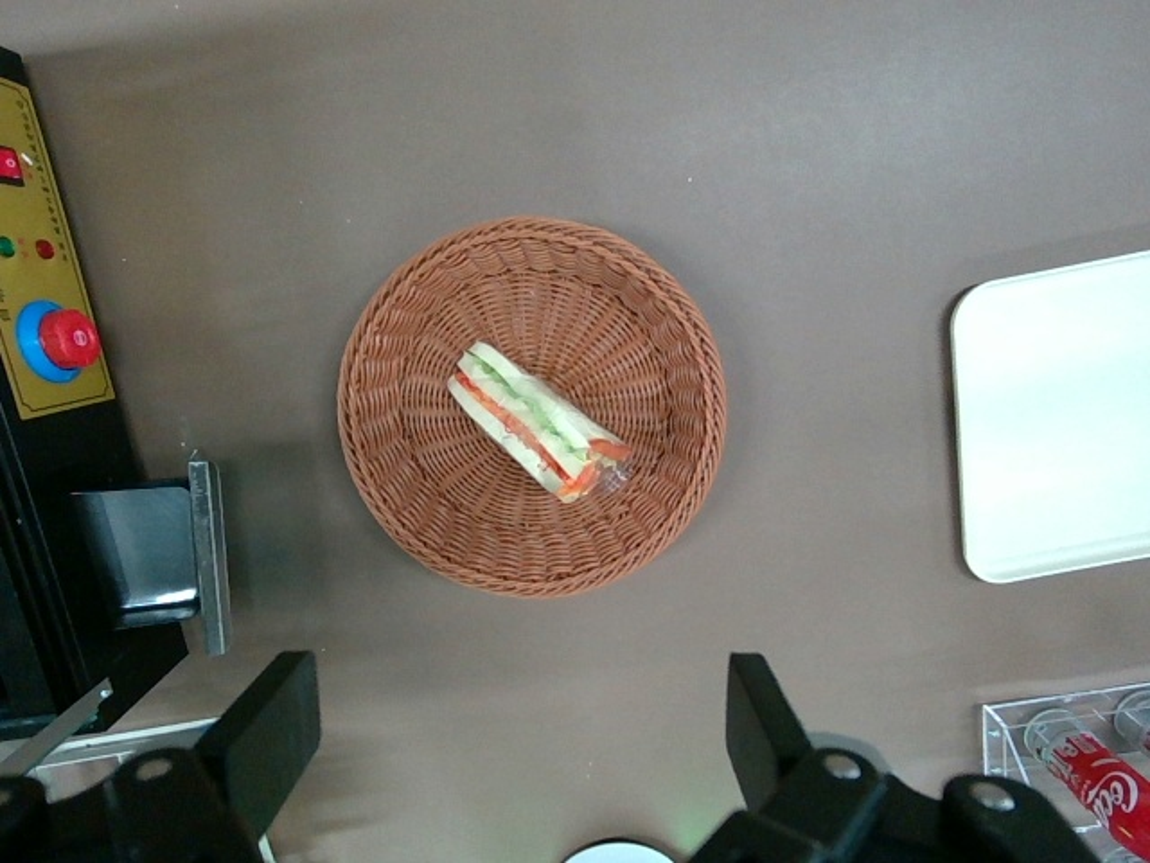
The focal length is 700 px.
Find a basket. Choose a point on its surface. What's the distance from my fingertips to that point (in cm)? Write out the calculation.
Where the fingertips would meet: at (528, 664), depth ≈ 16.3 cm
Basket: at (572, 304), depth ≈ 54.5 cm
Ahead = object depth - fingertip depth = 54.5 - 16.3 = 38.2 cm
Right of the fingertips ≈ 0.6 cm
Down from the fingertips ≈ -15.9 cm
Straight-line distance = √(ahead² + right² + down²) = √(38.2² + 0.6² + (-15.9)²) = 41.4 cm
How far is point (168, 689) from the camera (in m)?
0.644
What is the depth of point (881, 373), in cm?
57.2
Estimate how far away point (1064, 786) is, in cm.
67.1
